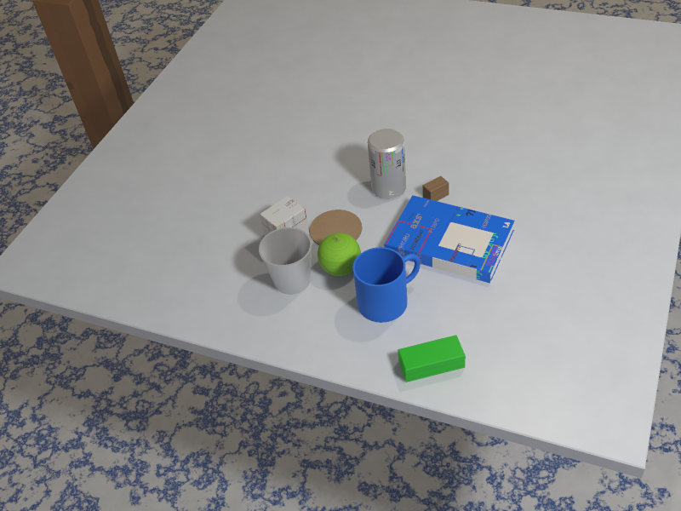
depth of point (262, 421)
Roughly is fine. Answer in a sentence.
Point (262, 421) sits about 2.3 m away.

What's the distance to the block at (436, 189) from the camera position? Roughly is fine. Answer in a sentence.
It's roughly 1.5 m from the lens.

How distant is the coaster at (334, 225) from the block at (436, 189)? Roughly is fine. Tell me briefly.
Roughly 0.2 m in a straight line.

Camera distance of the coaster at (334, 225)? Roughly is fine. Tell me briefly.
1.5 m or so.

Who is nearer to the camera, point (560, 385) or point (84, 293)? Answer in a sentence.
Point (560, 385) is nearer the lens.

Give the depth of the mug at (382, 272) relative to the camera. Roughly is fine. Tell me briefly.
Depth: 1.3 m.

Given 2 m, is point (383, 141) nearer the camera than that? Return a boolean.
True

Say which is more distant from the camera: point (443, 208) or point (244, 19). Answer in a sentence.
The farther one is point (244, 19).

